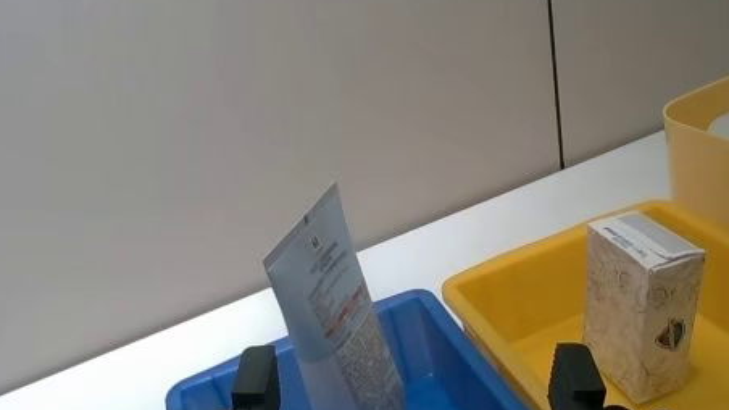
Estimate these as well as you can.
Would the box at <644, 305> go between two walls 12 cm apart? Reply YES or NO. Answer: YES
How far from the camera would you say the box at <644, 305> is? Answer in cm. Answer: around 35.0 cm
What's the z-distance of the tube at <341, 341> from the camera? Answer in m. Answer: around 0.309 m
